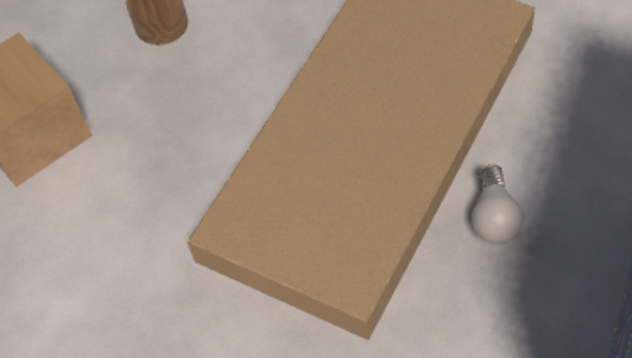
How far into the scene is the point at (234, 88), counting from the camera? In centimetres, please. Answer in a sentence. The point at (234, 88) sits about 57.5 centimetres away.
How far apart are the point at (318, 120) and the point at (51, 208) in real space, point to point? In centimetres, please. Answer in a sentence. It's about 13.6 centimetres.
Camera distance of the point at (375, 5)? In centimetres, please. Answer in a sentence. That's 56.7 centimetres.
Find the depth of the point at (318, 120). In centimetres, please. Tell me briefly. Depth: 53.3 centimetres.
Is distance camera to the point at (5, 125) smaller than 30 centimetres? Answer yes or no. no
From this vantage point, how far off is the point at (474, 73)? In centimetres, please. Answer in a sentence. The depth is 54.1 centimetres.
Less than 100 centimetres from the camera: is that where the point at (577, 193) is? Answer yes or no. yes
